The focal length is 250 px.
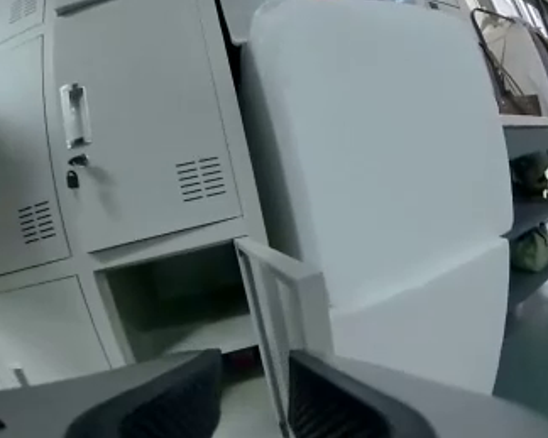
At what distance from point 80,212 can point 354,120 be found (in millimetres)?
438

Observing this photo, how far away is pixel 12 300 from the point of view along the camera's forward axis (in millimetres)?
307

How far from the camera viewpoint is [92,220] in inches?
12.98

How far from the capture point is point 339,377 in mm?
78

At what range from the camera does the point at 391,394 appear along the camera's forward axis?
0.06m

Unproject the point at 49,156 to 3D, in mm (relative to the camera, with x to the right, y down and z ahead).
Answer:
(-363, -108, 322)

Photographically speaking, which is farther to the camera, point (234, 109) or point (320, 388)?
point (234, 109)

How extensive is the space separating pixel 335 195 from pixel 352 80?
7.11 inches

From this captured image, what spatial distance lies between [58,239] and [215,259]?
18.20 inches

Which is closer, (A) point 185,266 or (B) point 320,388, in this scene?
(B) point 320,388

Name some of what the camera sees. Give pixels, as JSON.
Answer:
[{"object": "open locker door", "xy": [278, 301]}]

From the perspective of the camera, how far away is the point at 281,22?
33.3cm

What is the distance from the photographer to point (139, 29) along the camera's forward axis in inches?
13.29

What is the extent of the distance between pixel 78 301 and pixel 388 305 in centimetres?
50.8

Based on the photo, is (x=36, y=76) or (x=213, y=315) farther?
(x=213, y=315)

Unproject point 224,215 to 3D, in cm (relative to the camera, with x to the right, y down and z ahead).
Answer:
(-7.7, -0.6, 39.0)

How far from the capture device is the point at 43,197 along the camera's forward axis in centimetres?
32.1

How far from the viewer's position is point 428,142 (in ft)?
1.32
